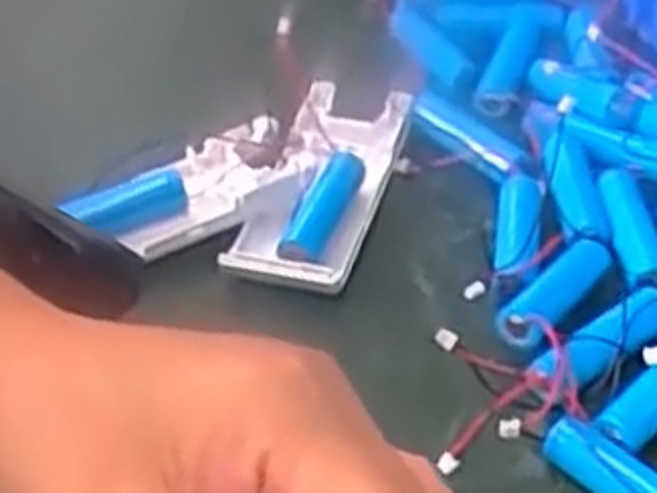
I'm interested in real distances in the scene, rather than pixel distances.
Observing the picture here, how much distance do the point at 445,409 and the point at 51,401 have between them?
141 mm

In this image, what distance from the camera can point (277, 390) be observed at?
27.1 centimetres

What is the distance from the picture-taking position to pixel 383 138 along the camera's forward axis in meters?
0.461

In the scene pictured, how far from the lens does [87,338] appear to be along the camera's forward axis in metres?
0.289

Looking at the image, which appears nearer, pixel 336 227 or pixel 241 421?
pixel 241 421

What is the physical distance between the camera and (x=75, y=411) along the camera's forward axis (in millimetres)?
276

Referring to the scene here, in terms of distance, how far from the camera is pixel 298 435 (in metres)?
0.268

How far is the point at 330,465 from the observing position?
0.267m

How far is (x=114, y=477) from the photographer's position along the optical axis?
0.875 feet

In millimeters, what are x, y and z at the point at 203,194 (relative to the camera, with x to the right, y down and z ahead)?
(-43, -18, 448)

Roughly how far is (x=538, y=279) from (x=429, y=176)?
0.068 metres

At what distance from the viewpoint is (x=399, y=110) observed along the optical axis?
0.467 m

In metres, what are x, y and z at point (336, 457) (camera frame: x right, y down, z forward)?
(0.002, 0.043, 0.268)

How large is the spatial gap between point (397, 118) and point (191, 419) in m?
0.218

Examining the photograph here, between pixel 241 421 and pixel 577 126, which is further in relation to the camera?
pixel 577 126

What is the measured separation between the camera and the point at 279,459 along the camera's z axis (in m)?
0.267

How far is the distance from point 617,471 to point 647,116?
14.6 cm

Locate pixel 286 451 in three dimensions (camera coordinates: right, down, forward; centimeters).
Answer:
(-0.9, 4.2, 26.7)

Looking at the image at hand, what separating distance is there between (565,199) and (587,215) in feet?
0.045

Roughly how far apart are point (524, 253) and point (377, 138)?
73mm

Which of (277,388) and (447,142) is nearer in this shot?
(277,388)
